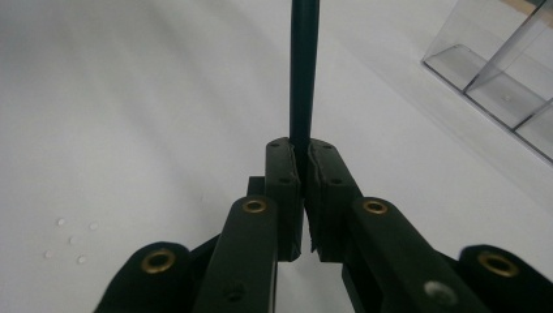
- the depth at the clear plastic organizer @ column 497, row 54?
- ~182 mm
